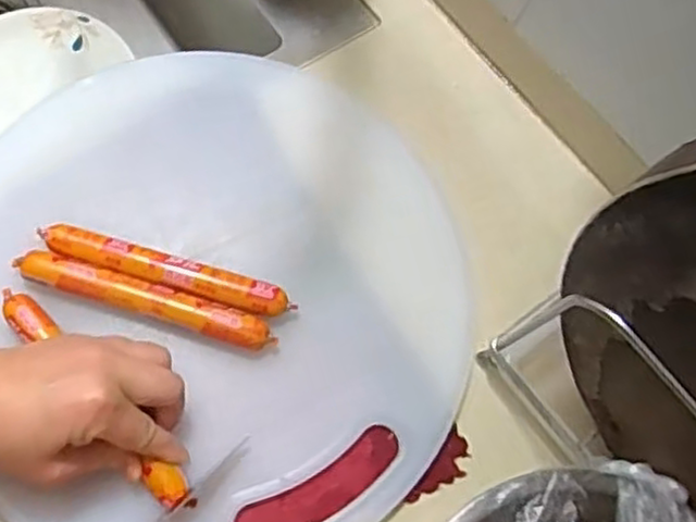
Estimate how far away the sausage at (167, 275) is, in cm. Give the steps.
Edge pixels: (38, 232), (297, 308)
True size ≈ 17.4 cm
Size in pixels = √((297 − 38)² + (308 − 232)²) = 270 px
Focal length ≈ 760 px
Depth = focal length × true size ÷ size in pixels = 760 × 17.4 ÷ 270 = 49.0 cm
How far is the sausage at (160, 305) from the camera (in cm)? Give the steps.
Edge pixels: (14, 258), (276, 340)
True size ≈ 17.3 cm
Size in pixels = √((276 − 14)² + (340 − 258)²) = 275 px
Depth = focal length × true size ÷ size in pixels = 760 × 17.3 ÷ 275 = 47.8 cm
